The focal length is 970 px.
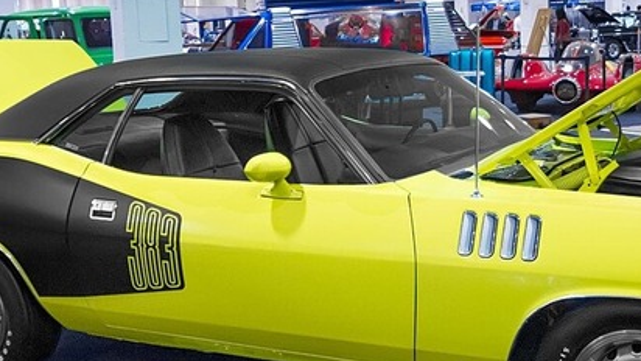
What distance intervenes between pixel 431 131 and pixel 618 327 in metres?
1.30

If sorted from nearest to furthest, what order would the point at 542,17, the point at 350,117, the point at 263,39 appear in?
1. the point at 350,117
2. the point at 263,39
3. the point at 542,17

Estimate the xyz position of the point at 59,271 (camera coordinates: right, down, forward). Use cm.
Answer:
(-103, 36, 392)

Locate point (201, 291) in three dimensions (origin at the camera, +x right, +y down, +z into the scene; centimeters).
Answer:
(-43, 41, 360)

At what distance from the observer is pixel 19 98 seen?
5005 millimetres

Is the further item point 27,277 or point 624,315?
point 27,277

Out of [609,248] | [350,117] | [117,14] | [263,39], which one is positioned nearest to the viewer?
[609,248]

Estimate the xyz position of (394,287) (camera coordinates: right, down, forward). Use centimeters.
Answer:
(25, 36, 322)

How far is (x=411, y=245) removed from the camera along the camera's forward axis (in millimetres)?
3175

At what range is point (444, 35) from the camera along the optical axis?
13.1 m

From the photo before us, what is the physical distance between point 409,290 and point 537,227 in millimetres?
478

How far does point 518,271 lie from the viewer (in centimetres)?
301

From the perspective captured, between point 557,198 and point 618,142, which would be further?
point 618,142

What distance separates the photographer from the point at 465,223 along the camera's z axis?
311cm

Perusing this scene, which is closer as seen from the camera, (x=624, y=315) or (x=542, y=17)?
(x=624, y=315)

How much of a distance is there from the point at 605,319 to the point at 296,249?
108 cm

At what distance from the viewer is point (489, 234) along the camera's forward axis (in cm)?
308

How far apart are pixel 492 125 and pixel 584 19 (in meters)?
22.4

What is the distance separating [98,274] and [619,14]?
1092 inches

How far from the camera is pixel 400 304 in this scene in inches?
127

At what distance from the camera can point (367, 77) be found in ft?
12.9

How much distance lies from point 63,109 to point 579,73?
34.6 ft

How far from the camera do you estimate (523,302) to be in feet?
9.90
